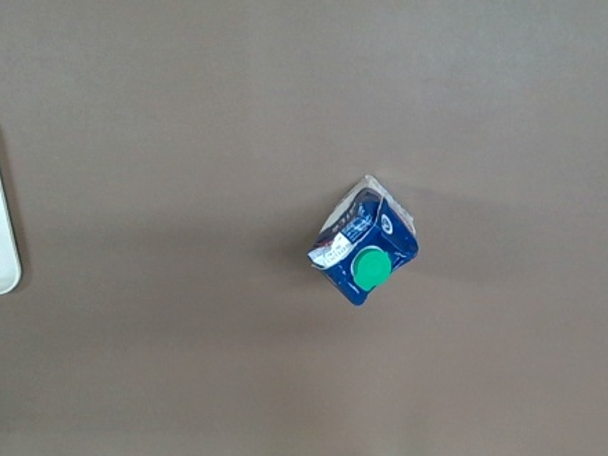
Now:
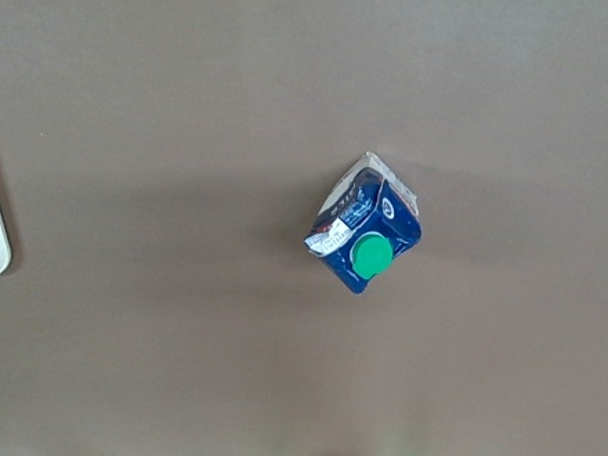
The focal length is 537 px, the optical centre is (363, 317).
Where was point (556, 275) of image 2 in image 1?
[548, 293]
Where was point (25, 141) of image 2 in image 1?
[40, 164]
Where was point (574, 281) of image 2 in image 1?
[565, 299]
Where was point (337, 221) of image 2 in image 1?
[339, 236]
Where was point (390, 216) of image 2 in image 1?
[389, 231]
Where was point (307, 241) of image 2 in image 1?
[310, 254]
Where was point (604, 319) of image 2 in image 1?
[595, 336]
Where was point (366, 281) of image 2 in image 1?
[366, 293]
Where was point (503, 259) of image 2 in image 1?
[497, 277]
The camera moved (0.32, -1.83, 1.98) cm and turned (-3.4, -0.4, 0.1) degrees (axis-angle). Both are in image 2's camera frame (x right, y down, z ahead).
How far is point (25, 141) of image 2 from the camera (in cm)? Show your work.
In image 1: (40, 164)
Lens distortion: small
With the camera's turn undone = (40, 164) rotated by (3.4, 0.4, -0.1) degrees = (39, 130)
Disparity in x = 39 − 25 = 14 px
Pixels from centre = 39 − 363 = -324 px
Depth = (focal length × move right − pixels from centre × move ahead) / disparity = (537 × 0.32 − (-324) × 1.98) / 14 = (171.84 − (-641.52)) / 14 = 813.36 / 14 = 58.1 cm
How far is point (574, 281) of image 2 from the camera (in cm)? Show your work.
In image 1: (565, 299)
Lens distortion: small
With the camera's turn undone = (565, 299) rotated by (3.4, 0.4, -0.1) degrees = (570, 267)
Disparity in y = 267 − 281 = -14 px
Pixels from centre = 267 − 317 = -50 px
Depth = (focal length × move down − pixels from centre × move ahead) / disparity = (537 × (-1.83) − (-50) × 1.98) / (-14) = (-982.71 − (-99)) / (-14) = -883.71 / (-14) = 63.1 cm
